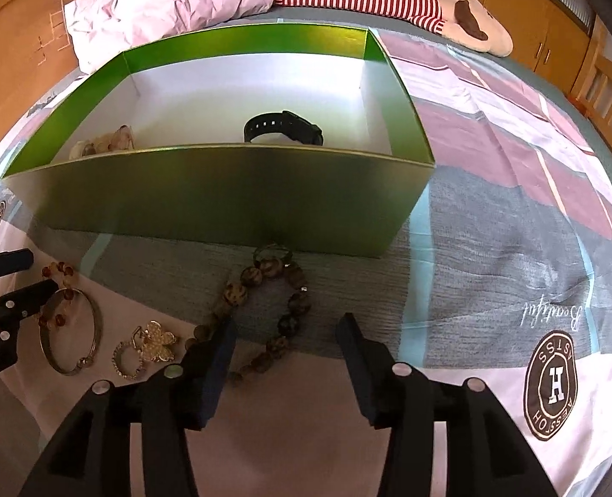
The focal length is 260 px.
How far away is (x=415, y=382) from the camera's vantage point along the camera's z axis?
0.225 ft

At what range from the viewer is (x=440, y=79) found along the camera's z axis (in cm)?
28.4

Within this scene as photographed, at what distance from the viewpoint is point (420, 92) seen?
251 mm

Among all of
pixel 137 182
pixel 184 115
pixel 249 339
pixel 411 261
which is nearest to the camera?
pixel 137 182

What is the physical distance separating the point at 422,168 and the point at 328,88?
20.1 centimetres

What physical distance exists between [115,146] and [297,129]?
13.9 cm

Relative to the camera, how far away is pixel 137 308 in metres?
0.121

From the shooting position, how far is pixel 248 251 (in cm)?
14.1

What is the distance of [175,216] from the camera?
0.390 ft

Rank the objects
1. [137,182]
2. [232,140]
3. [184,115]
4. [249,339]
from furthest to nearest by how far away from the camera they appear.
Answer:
[184,115]
[232,140]
[249,339]
[137,182]

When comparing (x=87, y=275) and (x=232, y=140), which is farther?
(x=232, y=140)

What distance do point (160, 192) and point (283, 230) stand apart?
2.38 inches

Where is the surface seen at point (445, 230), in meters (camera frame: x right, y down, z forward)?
(0.091, -0.012, 0.153)

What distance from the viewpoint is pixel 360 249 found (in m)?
0.134

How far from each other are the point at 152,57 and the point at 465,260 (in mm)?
345

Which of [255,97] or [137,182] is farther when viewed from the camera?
[255,97]

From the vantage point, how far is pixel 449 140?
0.202 m

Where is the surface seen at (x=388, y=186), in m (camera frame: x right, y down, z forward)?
(0.031, -0.023, 0.092)

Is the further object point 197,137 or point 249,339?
point 197,137

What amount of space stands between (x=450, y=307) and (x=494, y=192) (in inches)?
4.68

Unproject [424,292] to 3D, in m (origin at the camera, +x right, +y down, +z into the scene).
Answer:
(0.066, 0.024, 0.133)

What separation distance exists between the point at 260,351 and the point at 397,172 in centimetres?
9.7

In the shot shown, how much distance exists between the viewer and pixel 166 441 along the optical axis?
0.043 m
